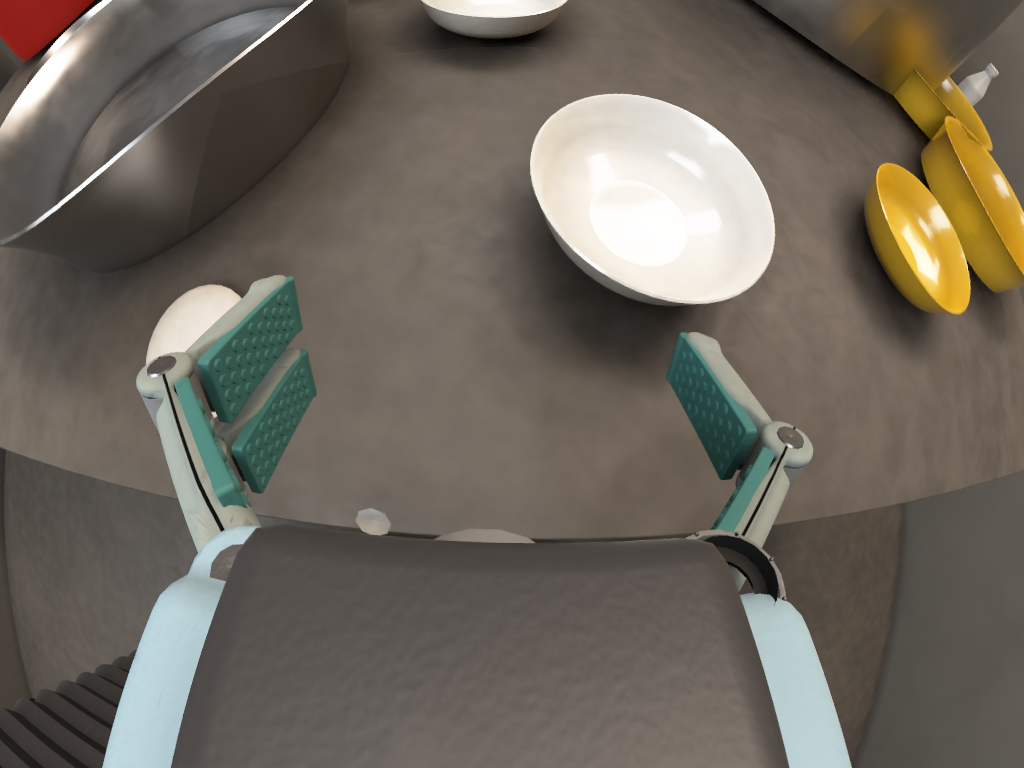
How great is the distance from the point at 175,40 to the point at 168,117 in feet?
1.502

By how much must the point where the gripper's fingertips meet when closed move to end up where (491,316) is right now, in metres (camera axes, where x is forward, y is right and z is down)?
(0.154, -0.007, -0.033)

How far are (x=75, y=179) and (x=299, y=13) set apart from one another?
0.407 metres

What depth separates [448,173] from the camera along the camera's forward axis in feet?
1.012

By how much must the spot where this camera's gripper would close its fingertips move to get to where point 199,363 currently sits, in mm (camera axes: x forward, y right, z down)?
(-55, -62, 8)

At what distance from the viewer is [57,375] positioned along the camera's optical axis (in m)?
0.249

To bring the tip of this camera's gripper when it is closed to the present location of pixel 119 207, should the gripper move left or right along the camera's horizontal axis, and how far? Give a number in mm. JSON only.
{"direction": "left", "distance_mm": 275}

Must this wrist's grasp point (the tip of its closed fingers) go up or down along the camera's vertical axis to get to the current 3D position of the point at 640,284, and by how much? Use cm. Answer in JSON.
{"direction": "up", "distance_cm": 5.6}

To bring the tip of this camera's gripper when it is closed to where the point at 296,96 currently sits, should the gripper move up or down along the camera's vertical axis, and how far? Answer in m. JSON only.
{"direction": "up", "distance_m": 0.223}

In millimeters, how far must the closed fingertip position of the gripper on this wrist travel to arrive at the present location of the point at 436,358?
152

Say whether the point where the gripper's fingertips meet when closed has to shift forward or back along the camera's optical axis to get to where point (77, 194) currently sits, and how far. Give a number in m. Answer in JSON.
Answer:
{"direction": "forward", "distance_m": 0.020}

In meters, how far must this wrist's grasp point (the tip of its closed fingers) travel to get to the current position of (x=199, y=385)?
0.084

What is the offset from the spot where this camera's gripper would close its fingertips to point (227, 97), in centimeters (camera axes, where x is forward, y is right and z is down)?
(6.4, -18.2, -17.8)

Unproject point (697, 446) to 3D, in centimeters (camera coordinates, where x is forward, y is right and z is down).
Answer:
(27.7, 12.9, 4.3)

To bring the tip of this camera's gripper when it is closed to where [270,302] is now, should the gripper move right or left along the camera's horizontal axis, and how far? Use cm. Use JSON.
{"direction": "left", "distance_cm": 5.9}

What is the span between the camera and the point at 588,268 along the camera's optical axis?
0.248 m

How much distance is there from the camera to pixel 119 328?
0.866 ft

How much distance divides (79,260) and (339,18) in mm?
318

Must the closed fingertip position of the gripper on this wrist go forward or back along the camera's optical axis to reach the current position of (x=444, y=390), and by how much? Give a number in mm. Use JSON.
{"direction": "forward", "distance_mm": 142}

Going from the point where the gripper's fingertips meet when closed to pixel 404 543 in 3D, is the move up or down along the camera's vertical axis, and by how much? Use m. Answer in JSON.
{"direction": "down", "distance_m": 0.021}
